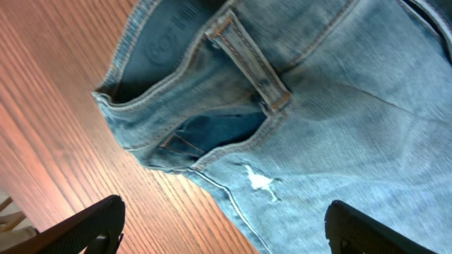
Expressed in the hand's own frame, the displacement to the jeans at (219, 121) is 0 centimetres left, 1 centimetre up and 7 centimetres forward.
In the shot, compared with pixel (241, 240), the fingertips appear higher.
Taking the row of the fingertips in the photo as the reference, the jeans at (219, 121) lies above it.
